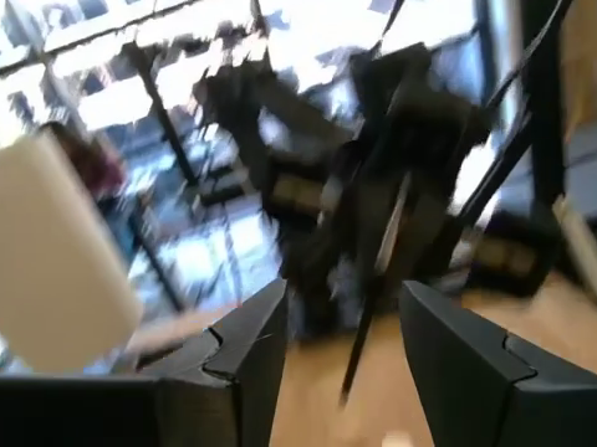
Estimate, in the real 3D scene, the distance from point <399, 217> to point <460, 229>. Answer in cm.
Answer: 4.1 cm
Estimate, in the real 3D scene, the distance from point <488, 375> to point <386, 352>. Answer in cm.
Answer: 52.7 cm
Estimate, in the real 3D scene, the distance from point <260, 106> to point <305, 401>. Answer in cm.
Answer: 37.6 cm
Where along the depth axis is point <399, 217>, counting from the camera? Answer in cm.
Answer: 22.7 cm
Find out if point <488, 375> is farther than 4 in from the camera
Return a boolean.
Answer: false
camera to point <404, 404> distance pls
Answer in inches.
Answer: 18.7 in
